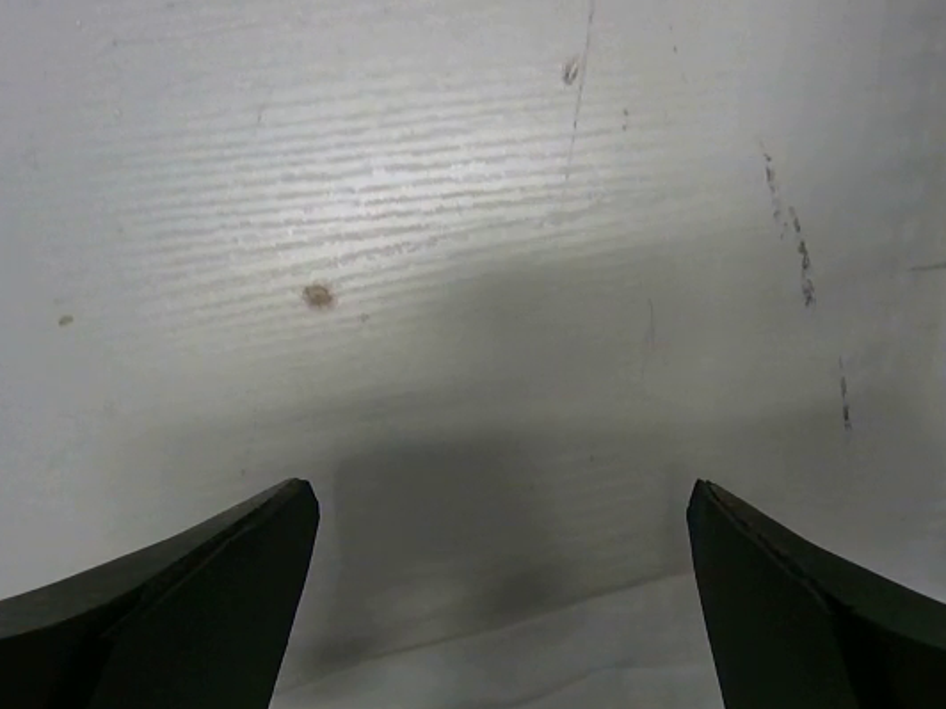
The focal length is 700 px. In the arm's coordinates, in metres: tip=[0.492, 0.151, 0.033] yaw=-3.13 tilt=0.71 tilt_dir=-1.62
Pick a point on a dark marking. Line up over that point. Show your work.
Dark marking: at (319, 297)
Where the gripper would land: (500, 480)
Error right in the image ≈ -0.040 m
Error up in the image ≈ 0.042 m
Image right, in the arm's axes = (cos(yaw), sin(yaw)) = (cos(-3.13), sin(-3.13)) = (-1.000, -0.012)
Image up, in the arm's axes = (-sin(yaw), cos(yaw)) = (0.012, -1.000)
Move = error right * image right + error up * image up = -0.040 * (-1.000, -0.012) + 0.042 * (0.012, -1.000) = (0.041, -0.042) m
Goal = tip + move = (0.492, 0.151) + (0.041, -0.042) = (0.533, 0.109) m
Distance to move = sqrt(0.041^2 + (-0.042)^2) = 0.059 m
Lined up before the move (within 0.02 m)? 0.059 >= 0.02, so no
